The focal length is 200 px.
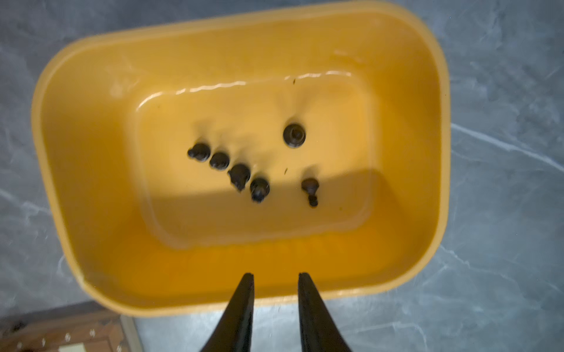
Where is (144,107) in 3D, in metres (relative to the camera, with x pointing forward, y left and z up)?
(0.171, 0.113, 0.051)

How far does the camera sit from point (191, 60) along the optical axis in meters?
0.134

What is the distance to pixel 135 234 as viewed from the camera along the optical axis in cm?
17.2

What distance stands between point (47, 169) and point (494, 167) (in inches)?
13.72

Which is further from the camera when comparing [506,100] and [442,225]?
[506,100]

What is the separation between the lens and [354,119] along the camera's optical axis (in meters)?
0.172

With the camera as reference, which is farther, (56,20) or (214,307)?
(56,20)

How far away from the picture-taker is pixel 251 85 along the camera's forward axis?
16.8 centimetres

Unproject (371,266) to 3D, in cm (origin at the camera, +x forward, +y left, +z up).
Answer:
(14.1, -6.9, -6.5)

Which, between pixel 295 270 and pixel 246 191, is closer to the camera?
pixel 295 270

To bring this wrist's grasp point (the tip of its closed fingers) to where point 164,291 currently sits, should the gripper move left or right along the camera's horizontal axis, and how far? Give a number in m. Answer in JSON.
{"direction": "left", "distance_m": 0.079}

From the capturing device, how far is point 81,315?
8.08 inches

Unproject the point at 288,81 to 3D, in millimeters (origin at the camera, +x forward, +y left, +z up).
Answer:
(168, -11, 71)

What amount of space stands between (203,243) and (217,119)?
10.9 centimetres

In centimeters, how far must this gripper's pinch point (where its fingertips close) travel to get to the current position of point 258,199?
8.4

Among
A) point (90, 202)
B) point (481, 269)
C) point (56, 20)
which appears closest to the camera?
point (90, 202)

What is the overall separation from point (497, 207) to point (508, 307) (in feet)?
0.340

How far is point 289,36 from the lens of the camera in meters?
0.121

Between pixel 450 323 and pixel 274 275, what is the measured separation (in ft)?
0.684

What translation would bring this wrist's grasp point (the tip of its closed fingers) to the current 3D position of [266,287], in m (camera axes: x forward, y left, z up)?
(0.043, 0.005, -0.026)

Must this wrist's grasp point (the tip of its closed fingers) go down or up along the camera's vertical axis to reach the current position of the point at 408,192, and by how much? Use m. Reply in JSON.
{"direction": "up", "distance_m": 0.035}

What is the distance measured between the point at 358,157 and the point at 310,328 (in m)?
0.142

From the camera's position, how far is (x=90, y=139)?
14.2 cm

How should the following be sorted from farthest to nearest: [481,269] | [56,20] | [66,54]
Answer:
[481,269] → [56,20] → [66,54]

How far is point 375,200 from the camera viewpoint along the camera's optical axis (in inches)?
7.07

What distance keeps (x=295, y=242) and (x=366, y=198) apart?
7.5 cm

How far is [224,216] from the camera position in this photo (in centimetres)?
18.7
